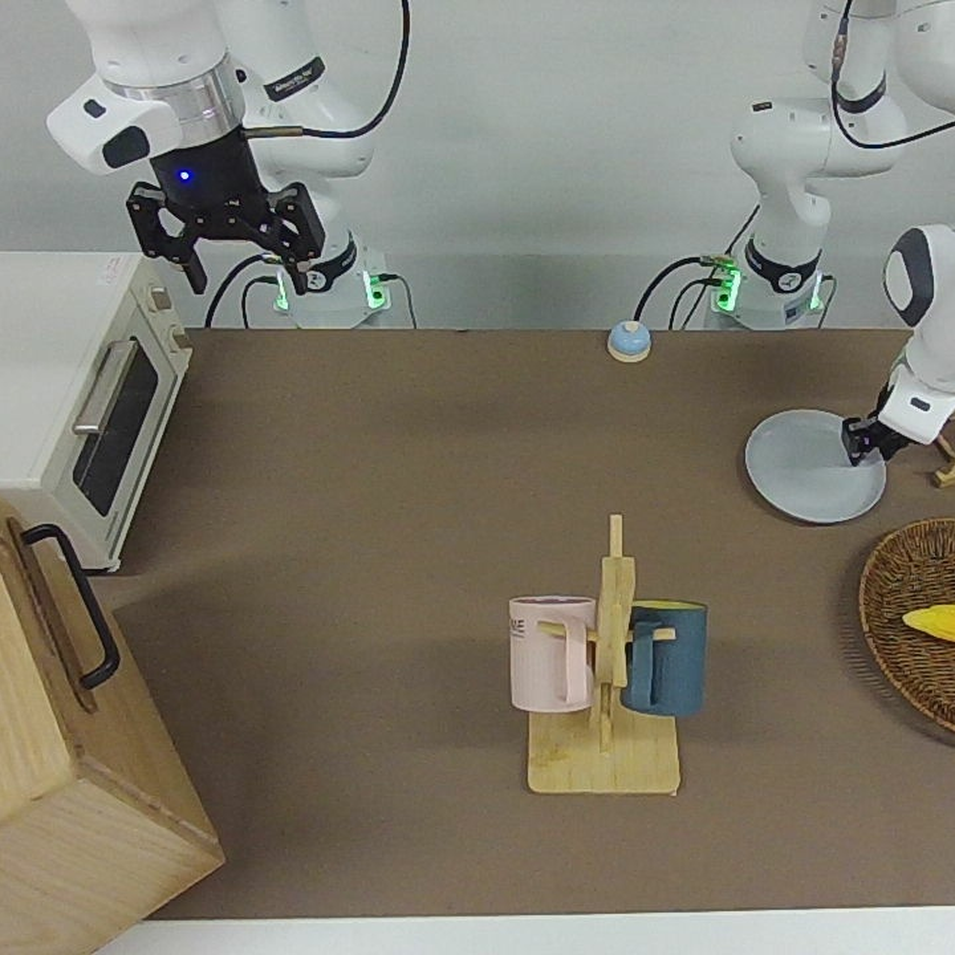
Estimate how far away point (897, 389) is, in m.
0.916
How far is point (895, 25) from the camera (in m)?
0.855
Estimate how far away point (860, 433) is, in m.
1.027
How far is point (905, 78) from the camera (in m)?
0.862
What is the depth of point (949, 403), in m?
0.903
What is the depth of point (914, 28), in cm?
82.7
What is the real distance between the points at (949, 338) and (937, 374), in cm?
5.6
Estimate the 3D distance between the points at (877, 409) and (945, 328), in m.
0.178
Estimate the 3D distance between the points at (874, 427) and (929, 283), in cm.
21.3
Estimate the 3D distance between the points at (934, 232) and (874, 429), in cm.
24.8
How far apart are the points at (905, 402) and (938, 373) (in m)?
0.047
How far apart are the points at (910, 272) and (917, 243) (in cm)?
3.3
